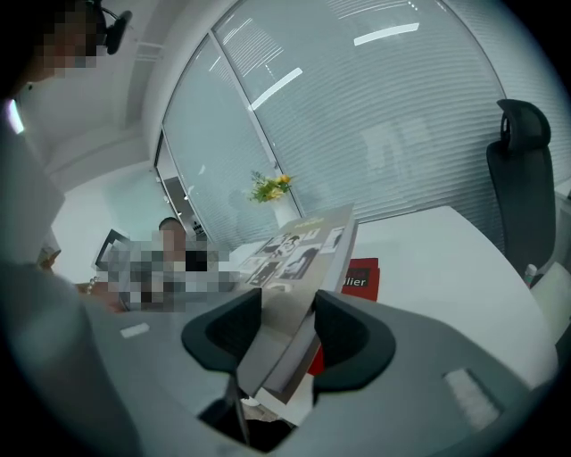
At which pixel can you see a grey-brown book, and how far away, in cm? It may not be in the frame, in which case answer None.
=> x=299, y=260, 12.9 cm
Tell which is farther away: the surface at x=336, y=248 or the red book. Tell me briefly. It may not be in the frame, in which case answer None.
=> the red book
